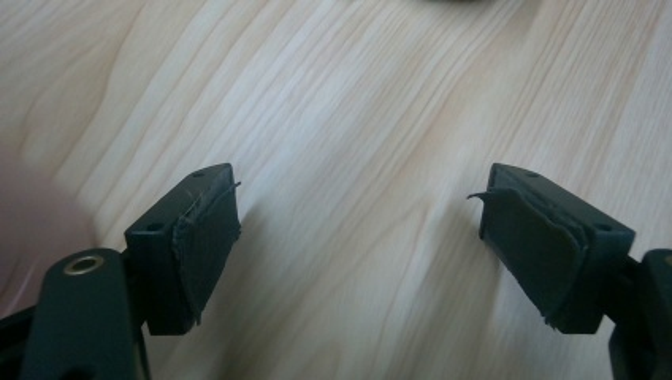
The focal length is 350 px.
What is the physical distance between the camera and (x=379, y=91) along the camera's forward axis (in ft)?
0.407

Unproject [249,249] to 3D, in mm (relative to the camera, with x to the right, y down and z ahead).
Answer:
(-26, 18, 104)

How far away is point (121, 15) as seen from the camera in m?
0.138

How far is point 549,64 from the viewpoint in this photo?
0.129 meters

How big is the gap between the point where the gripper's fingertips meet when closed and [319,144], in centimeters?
2.4

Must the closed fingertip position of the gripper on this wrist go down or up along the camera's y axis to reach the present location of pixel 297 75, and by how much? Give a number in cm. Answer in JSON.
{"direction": "up", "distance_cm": 4.4}

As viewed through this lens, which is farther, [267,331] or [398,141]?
[398,141]

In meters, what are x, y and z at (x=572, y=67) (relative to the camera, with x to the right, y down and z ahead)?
(0.089, -0.046, 0.128)

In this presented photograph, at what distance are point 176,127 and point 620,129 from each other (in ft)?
0.508

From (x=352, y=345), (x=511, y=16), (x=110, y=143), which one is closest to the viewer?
(x=352, y=345)

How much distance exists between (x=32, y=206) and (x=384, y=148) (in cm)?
11.5

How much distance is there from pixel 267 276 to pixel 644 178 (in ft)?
0.415

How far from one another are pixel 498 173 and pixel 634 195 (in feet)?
0.194

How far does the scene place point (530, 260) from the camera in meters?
0.076

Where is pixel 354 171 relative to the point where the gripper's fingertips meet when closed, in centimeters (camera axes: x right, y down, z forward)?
(-0.4, -0.8, 0.2)

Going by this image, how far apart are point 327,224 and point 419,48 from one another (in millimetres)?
77

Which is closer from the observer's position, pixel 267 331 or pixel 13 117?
pixel 267 331

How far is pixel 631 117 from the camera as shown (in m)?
0.121

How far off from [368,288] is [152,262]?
59 mm

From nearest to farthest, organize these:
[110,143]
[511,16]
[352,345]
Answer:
1. [352,345]
2. [110,143]
3. [511,16]

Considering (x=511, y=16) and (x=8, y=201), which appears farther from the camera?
(x=511, y=16)

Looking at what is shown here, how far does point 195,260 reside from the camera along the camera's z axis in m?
0.071

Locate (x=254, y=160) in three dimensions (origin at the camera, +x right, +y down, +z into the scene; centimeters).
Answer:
(-2.7, -1.0, 11.4)

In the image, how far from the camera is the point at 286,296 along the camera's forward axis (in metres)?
0.100

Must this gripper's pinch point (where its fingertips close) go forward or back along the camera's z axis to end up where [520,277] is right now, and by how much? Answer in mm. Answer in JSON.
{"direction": "back", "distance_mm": 31}

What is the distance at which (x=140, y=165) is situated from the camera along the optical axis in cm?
11.4

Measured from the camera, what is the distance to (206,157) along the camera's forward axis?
115 millimetres
